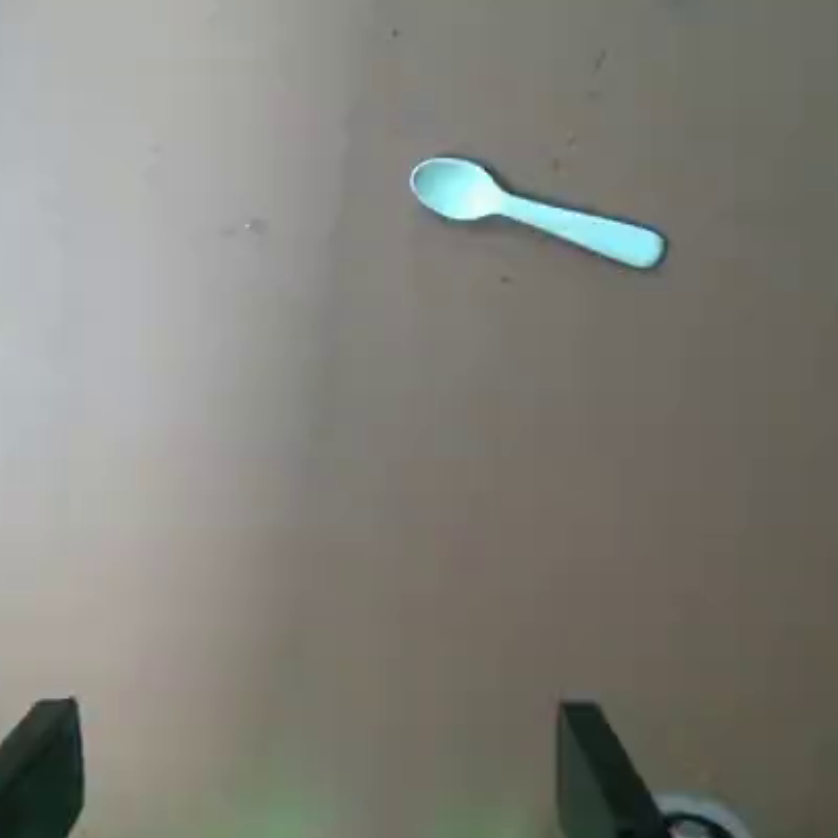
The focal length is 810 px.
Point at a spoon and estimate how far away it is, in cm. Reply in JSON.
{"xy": [539, 213], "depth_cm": 47.7}
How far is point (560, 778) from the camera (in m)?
0.133
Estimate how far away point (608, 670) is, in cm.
58.4
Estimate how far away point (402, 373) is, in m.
0.516
